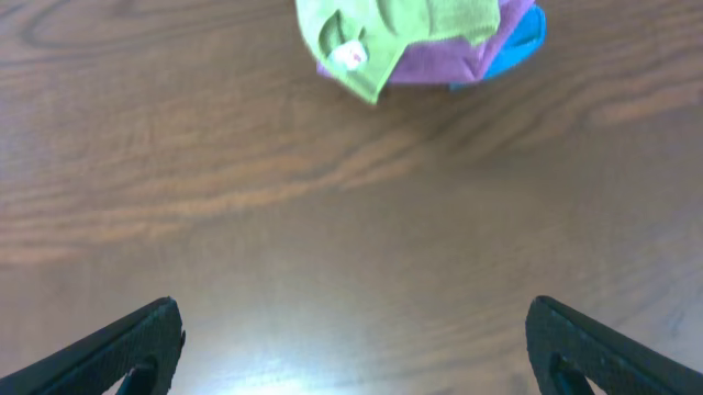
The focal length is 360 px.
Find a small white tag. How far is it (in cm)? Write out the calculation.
Position in the image: (347, 56)
Endpoints: (335, 63), (364, 49)
Apparent size = sqrt((364 - 335)^2 + (63 - 49)^2) = 32 px
Actual size: about 2.5 cm
Depth = focal length * actual size / apparent size = 360 * 2.5 / 32 = 28.1 cm
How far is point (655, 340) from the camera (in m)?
0.271
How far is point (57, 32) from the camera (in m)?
0.375
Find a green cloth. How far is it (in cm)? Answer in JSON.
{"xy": [389, 23], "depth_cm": 26.4}
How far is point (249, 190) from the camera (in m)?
0.324
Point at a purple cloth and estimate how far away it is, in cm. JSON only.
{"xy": [441, 61], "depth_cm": 29.9}
